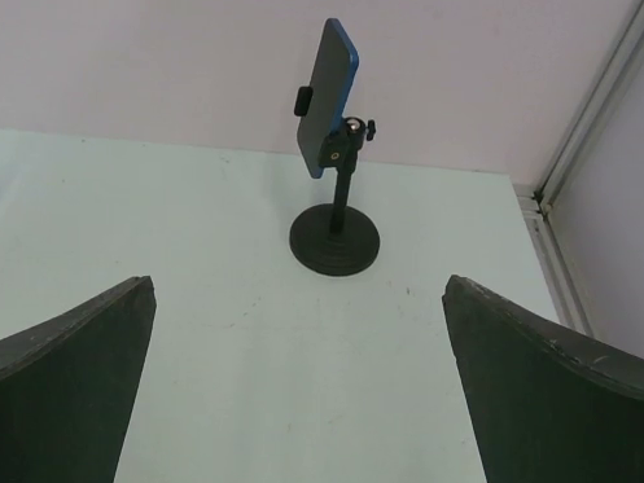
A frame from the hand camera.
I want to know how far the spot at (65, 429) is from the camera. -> Approximately 3.7 in.
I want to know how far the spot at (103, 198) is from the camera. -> Approximately 25.4 in.
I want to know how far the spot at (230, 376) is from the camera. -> Approximately 19.4 in.
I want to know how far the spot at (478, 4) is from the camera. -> Approximately 22.9 in.
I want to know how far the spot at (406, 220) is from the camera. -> Approximately 26.1 in.
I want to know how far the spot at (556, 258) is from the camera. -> Approximately 26.2 in.
